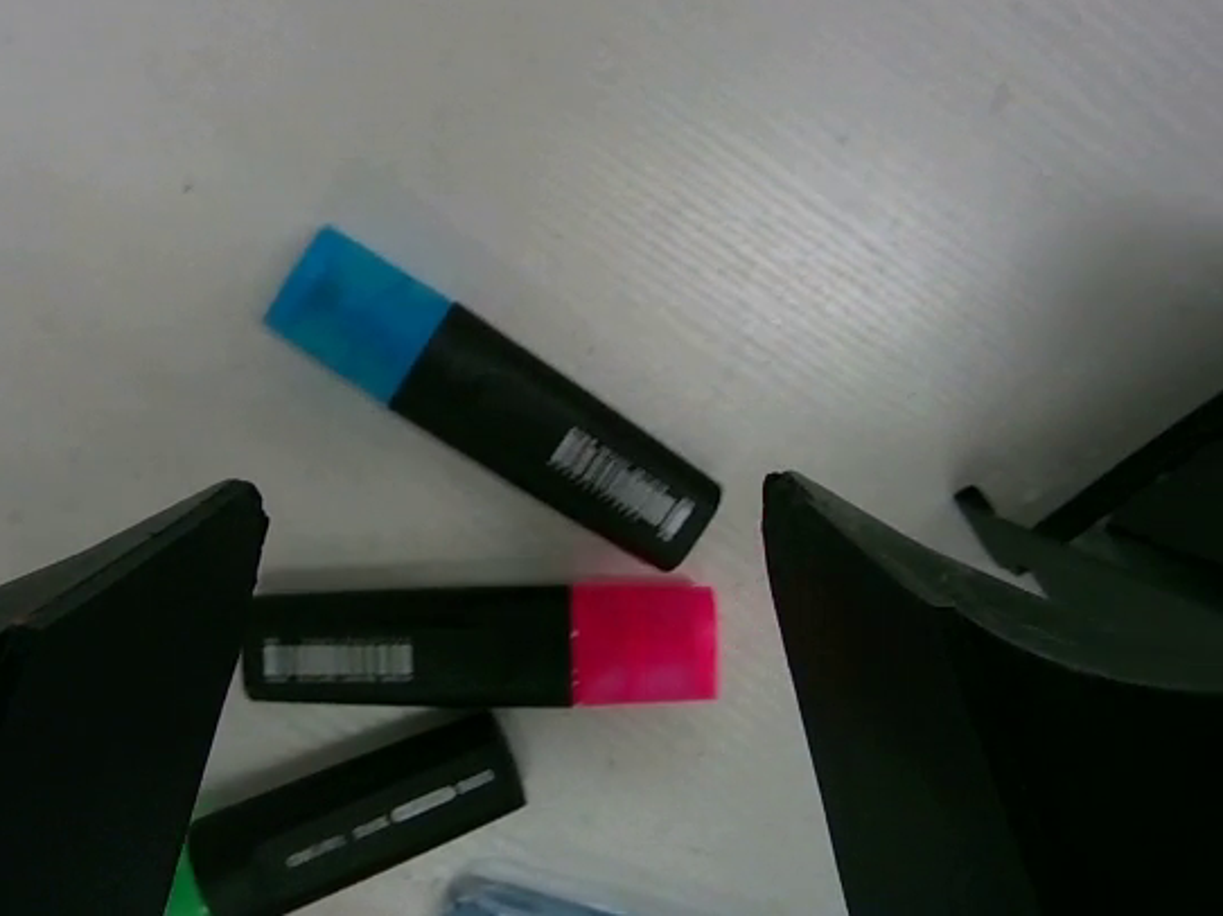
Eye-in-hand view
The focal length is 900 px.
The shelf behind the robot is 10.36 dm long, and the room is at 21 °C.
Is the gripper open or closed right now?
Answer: It is open.
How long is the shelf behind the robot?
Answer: The shelf behind the robot is 10.36 dm long.
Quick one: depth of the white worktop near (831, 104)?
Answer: 20.2 centimetres
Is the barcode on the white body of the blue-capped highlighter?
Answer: The barcode is there, but the highlighter's body is black, not white.
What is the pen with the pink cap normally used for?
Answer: It is normally used for marking text in a bright colour so that it stands out.
